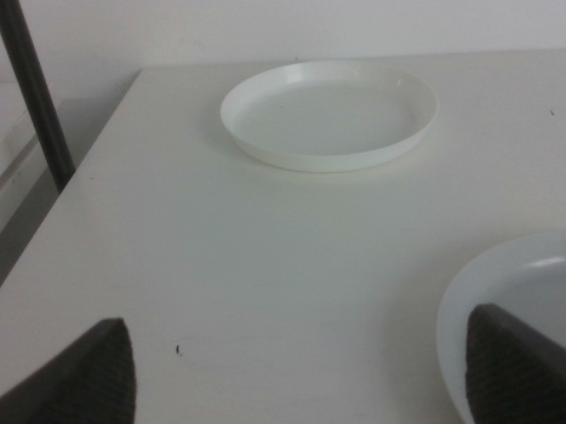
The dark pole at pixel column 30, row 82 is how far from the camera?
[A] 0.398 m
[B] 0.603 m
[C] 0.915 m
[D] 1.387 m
[A]
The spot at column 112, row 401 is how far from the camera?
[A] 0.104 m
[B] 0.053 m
[A]
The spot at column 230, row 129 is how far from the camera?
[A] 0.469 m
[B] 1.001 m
[A]
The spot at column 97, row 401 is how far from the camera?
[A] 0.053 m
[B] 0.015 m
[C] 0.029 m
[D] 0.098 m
[D]
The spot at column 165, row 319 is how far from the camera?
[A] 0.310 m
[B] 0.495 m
[A]
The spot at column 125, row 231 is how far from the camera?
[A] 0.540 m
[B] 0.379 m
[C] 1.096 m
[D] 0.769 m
[B]
